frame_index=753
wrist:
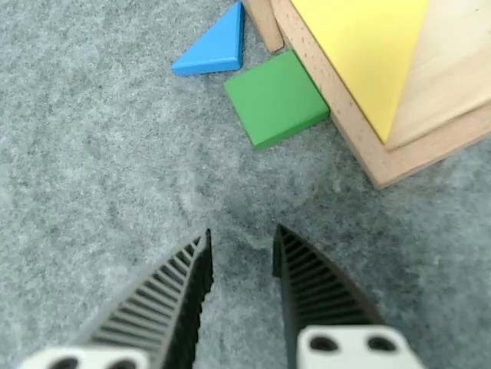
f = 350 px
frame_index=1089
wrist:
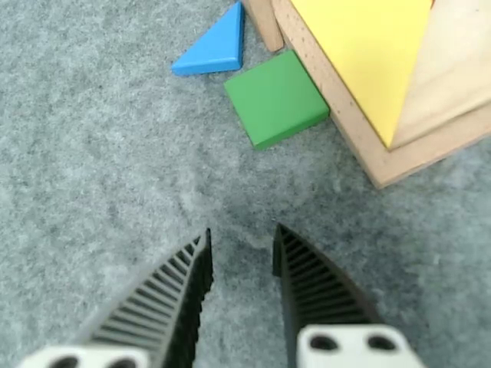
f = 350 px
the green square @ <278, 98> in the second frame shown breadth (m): 0.034
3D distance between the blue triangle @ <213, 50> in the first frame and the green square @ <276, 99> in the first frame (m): 0.039
